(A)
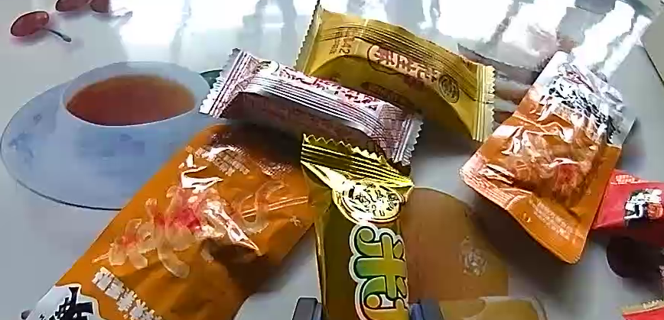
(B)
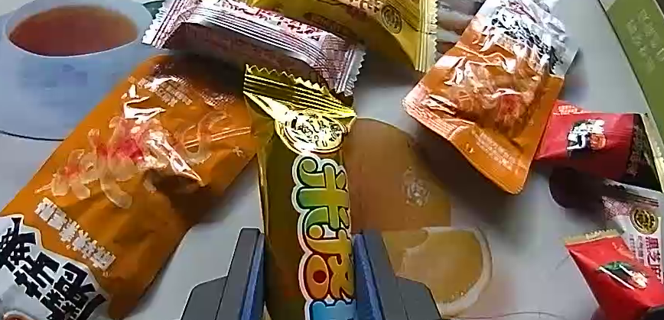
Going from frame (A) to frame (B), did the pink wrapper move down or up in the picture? up
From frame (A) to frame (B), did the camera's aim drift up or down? down
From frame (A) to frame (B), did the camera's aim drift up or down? down
